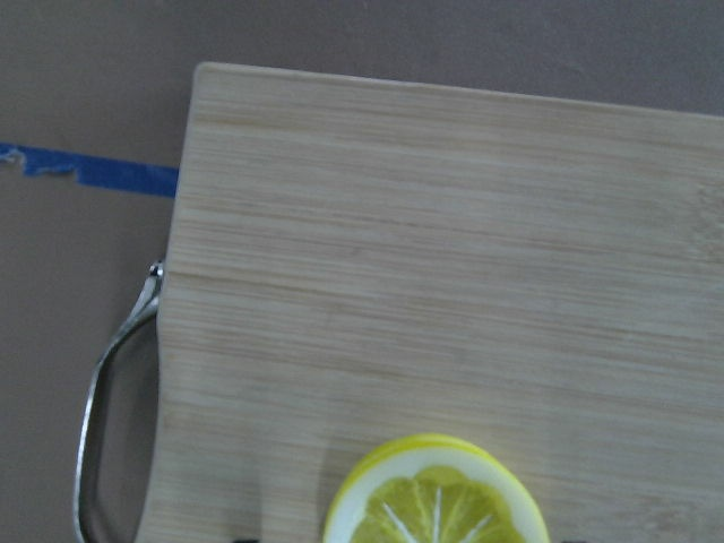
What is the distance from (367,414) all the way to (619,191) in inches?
3.96

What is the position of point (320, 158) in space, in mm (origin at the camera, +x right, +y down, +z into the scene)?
(-13, -34, 160)

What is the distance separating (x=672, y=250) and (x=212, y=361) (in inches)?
5.58

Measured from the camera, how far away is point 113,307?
0.18 m

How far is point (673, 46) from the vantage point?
0.17m

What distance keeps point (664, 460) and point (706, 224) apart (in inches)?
2.78

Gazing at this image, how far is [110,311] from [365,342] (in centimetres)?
8.9

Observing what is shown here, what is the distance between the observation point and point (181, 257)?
0.527 feet

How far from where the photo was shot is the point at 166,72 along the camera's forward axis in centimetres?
17.9

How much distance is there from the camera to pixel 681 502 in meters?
0.15

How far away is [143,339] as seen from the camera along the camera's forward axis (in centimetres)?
17.5

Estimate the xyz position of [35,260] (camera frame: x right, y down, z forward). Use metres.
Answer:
(-0.112, -0.003, 0.179)

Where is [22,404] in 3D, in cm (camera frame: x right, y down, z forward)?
(-11.6, 4.6, 17.7)

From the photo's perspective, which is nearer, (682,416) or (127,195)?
(682,416)

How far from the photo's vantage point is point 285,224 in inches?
6.29

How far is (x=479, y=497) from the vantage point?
13.9 cm

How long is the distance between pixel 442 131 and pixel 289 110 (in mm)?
48

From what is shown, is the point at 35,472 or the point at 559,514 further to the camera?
the point at 35,472

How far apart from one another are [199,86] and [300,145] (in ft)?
0.12

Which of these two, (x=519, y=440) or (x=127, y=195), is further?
(x=127, y=195)

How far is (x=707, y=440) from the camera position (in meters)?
0.15
